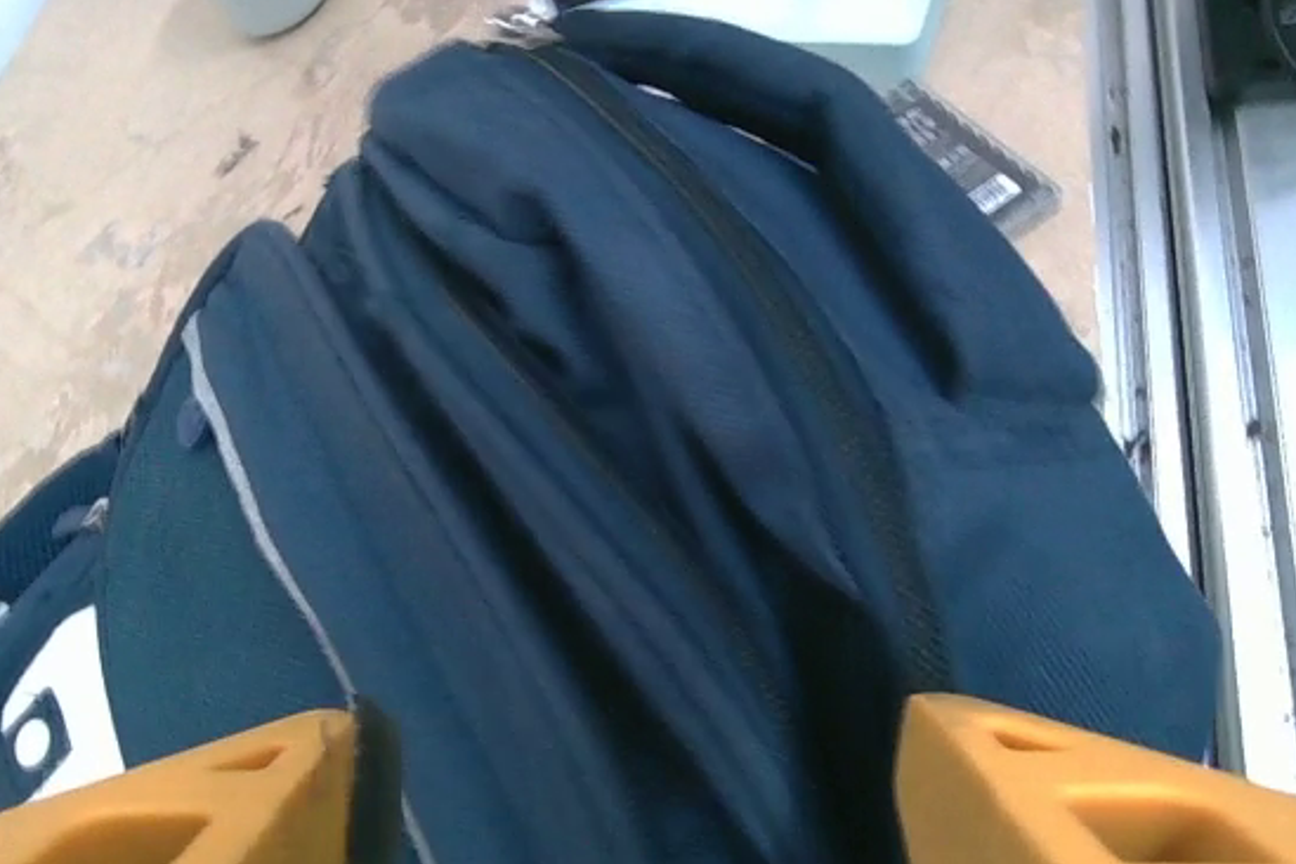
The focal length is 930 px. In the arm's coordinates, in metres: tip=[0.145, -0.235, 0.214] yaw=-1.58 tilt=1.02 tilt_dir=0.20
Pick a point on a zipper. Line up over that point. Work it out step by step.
Zipper: at (860, 447)
Where the gripper would land: (756, 815)
Error right in the image ≈ 0.024 m
Error up in the image ≈ 0.050 m
Image right, in the arm's axes = (cos(yaw), sin(yaw)) = (cos(-1.58), sin(-1.58)) = (-0.009, -1.000)
Image up, in the arm's axes = (-sin(yaw), cos(yaw)) = (1.000, -0.009)
Move = error right · image right + error up · image up = 0.024 · (-0.009, -1.000) + 0.050 · (1.000, -0.009) = (0.050, -0.024) m
New position = tip + move = (0.145, -0.235) + (0.050, -0.024) = (0.195, -0.259) m
Distance to move = √(0.050² + (-0.024)²) = 0.055 m
Already lined up (within 0.02 m)? 0.055 ≥ 0.02, so no
